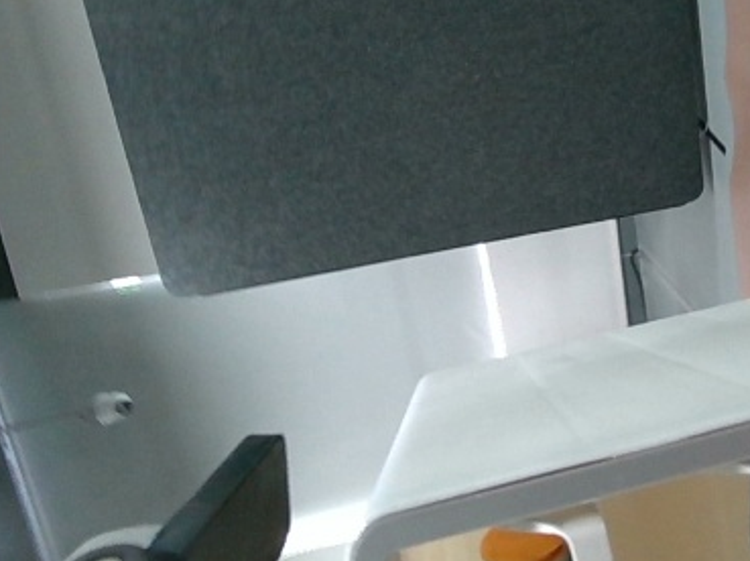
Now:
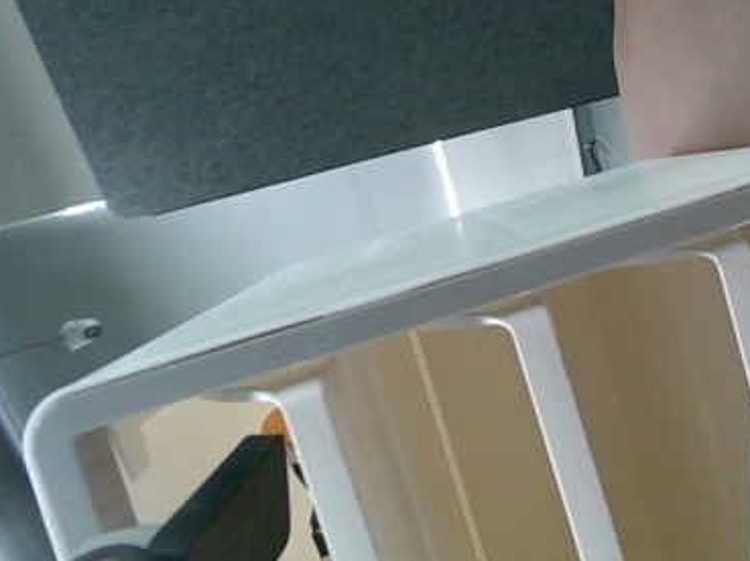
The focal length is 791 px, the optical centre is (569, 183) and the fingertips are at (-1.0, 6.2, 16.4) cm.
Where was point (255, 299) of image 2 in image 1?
[462, 421]
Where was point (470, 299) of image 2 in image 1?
[742, 449]
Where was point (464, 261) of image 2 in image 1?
[719, 409]
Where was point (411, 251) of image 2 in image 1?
[595, 380]
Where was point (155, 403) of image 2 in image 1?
[463, 529]
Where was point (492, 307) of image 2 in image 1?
out of view
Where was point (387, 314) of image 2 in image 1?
[672, 458]
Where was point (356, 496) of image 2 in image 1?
out of view
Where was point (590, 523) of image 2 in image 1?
out of view
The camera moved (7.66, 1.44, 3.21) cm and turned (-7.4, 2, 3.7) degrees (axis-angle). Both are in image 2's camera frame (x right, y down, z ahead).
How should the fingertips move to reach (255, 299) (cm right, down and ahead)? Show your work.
Same point in image 1: (462, 421)
Lens distortion: small
With the camera's turn undone = (462, 421) rotated by (7.4, -2, -3.7) degrees = (449, 321)
Shift in x = 449 - 255 = 194 px
Pixels from centre = 449 - 569 = -120 px
Depth = (focal length · move right - pixels from centre · move ahead) / shift = (791 · 7.66 - (-120) · 3.21) / 194 = (6059.06 - (-385.2)) / 194 = 6444.26 / 194 = 33.2 cm
Right of the camera = (x - centre x) · depth / focal length = (255 - 569) · 33.2 / 791 = -13.2 cm
Down from the camera = (y - centre y) · depth / focal length = (299 - 183) · 33.2 / 791 = 4.9 cm
From the fingertips = (right, down, depth) - fingertips = (-13.2, 4.9, 33.2) - (-1.0, 6.2, 16.4) = (-12.2, -1.3, 16.8) cm
Between the fingers? no
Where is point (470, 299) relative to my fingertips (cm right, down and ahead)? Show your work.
Same point in image 1: (742, 449)
Lens distortion: small
With the camera's turn undone = (742, 449) rotated by (7.4, -2, -3.7) degrees = (721, 328)
Shift in x = 721 - 470 = 251 px
Pixels from centre = 721 - 569 = 152 px
Depth = (focal length · move right - pixels from centre · move ahead) / shift = (791 · 7.66 - 152 · 3.21) / 251 = (6059.06 - 487.92) / 251 = 5571.14 / 251 = 22.2 cm
Right of the camera = (x - centre x) · depth / focal length = (470 - 569) · 22.2 / 791 = -2.8 cm
Down from the camera = (y - centre y) · depth / focal length = (299 - 183) · 22.2 / 791 = 3.3 cm
From the fingertips = (right, down, depth) - fingertips = (-2.8, 3.3, 22.2) - (-1.0, 6.2, 16.4) = (-1.8, -2.9, 5.8) cm
Between the fingers? no
